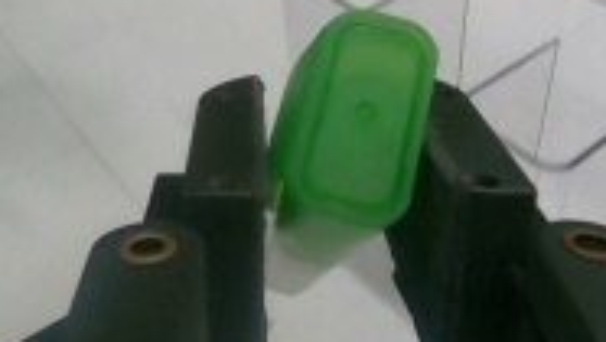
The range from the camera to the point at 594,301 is 66mm.
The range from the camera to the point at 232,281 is 77mm.
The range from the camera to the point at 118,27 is 418mm.
